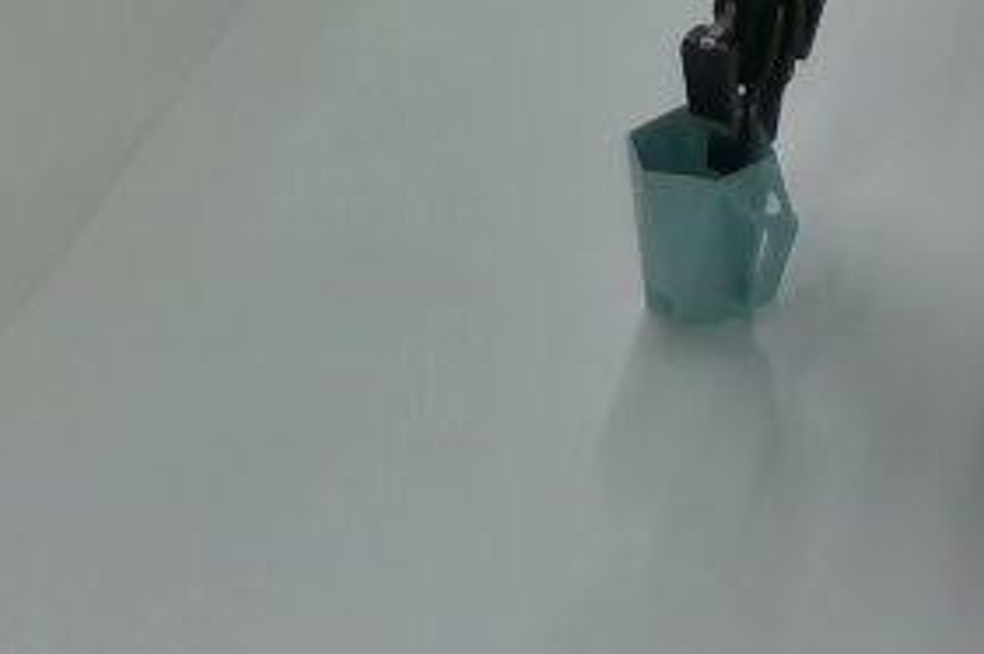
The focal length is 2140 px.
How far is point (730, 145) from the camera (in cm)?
120.7
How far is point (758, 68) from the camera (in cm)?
117.6
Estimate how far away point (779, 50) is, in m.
1.23
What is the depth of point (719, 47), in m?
1.14
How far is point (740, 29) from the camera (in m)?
1.16
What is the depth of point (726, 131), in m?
1.20
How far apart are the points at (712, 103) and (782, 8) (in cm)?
6.2
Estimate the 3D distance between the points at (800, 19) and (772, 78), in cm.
4.6
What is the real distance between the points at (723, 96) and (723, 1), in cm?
5.1
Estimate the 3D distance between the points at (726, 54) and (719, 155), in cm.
8.9
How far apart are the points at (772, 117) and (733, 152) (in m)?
0.05
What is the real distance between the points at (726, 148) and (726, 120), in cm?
1.8
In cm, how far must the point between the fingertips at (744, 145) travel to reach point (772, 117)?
2.4
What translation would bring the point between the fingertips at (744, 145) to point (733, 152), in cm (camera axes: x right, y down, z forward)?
-1.2, 0.7, -2.8
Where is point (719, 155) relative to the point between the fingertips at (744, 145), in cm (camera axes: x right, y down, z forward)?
-2.0, 0.9, -2.5
